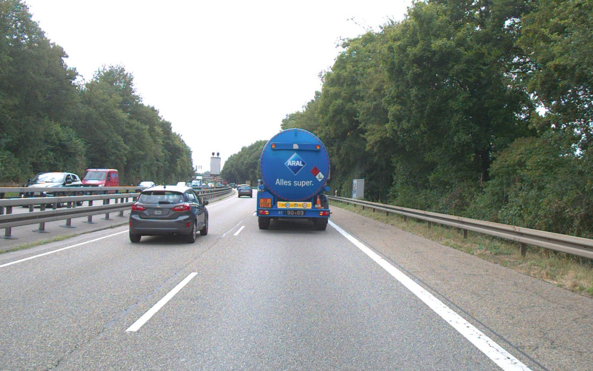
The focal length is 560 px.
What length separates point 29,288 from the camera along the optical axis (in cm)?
826

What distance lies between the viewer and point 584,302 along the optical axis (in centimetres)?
775

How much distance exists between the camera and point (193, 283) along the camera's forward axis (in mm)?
8957

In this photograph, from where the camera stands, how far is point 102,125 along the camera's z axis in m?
78.3

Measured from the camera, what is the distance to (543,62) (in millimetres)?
15421

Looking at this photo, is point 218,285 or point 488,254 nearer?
point 218,285

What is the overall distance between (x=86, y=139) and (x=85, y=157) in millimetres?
2411

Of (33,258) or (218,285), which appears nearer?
(218,285)

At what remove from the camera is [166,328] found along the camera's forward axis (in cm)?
601

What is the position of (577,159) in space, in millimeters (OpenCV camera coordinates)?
(7931, -689, 15746)

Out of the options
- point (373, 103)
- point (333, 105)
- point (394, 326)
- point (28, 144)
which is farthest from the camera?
point (28, 144)

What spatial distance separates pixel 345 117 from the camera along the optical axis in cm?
4631

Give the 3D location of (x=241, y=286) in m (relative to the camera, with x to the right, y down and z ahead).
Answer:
(-0.83, 1.46, 8.57)

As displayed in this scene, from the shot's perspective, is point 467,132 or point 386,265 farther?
point 467,132

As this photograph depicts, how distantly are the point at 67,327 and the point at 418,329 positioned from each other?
12.2 feet

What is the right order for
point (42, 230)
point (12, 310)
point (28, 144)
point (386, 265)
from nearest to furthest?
1. point (12, 310)
2. point (386, 265)
3. point (42, 230)
4. point (28, 144)

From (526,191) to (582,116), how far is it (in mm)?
3103

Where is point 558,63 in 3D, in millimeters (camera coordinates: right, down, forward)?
(6423, -2845, 13686)

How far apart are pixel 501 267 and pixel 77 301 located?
7.82 m

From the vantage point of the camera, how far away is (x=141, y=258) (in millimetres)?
11772

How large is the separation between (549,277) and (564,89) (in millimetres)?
7886

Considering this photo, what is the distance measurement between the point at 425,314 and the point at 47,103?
60011 mm

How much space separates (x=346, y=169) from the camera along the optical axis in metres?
56.0
